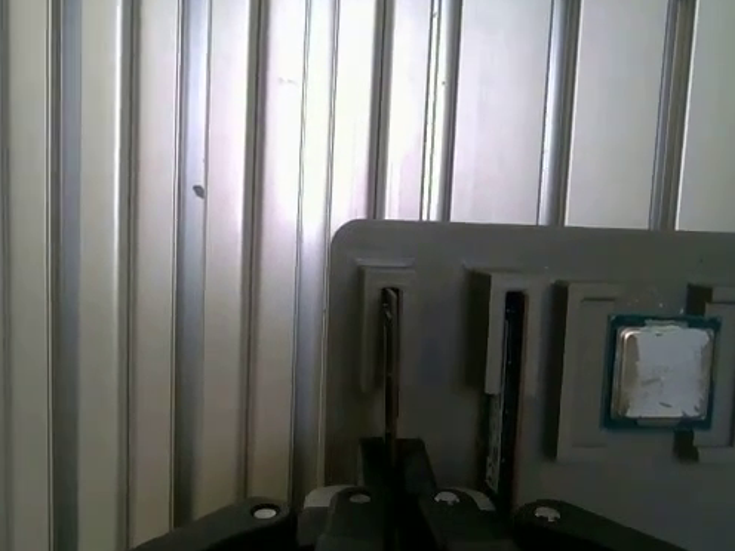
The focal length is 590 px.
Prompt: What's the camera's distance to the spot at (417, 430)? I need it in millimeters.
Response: about 189 mm

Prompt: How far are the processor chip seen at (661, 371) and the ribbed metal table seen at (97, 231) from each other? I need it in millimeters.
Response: about 183 mm

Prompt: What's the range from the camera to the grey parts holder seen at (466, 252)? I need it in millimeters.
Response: about 187 mm

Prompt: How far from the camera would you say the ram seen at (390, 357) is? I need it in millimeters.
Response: about 170 mm

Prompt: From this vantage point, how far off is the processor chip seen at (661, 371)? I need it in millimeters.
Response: about 184 mm

